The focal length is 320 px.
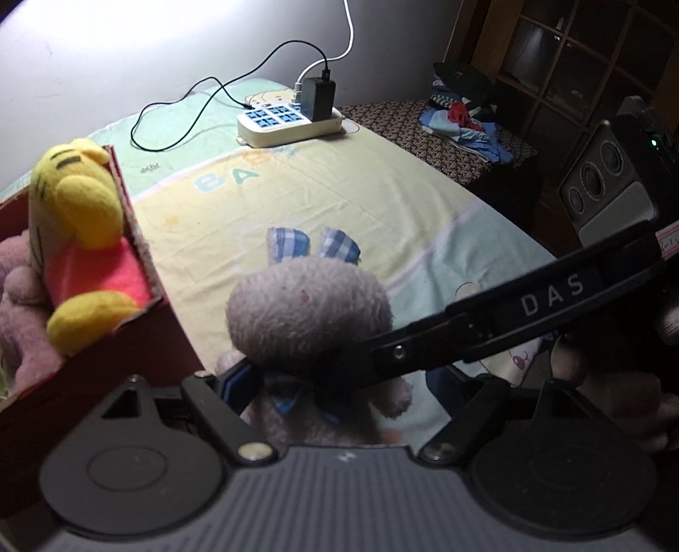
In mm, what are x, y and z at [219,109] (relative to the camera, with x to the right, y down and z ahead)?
(-256, -337, 512)

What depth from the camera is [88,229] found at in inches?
4.69

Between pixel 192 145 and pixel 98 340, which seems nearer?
pixel 98 340

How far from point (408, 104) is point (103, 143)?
994 millimetres

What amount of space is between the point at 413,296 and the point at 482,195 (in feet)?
2.236

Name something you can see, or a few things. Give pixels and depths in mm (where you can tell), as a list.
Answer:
- white power strip [288, 121]: 438 mm
- grey plush rabbit [309, 306]
- red box [140, 263]: 135 mm
- yellow plush bear [80, 212]

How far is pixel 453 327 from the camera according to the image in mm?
92

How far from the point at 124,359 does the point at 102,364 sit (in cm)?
1.2

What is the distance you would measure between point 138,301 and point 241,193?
268 millimetres

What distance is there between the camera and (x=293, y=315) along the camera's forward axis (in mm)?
120

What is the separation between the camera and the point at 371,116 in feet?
2.859

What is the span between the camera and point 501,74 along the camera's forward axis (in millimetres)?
1077

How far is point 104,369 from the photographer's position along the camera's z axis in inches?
4.37

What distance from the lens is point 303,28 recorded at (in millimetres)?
616

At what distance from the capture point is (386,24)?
30.67 inches

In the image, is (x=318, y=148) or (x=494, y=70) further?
(x=494, y=70)

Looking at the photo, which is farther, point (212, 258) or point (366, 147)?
point (366, 147)

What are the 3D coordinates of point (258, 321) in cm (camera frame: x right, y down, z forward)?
(-3.6, 1.5, 12.0)
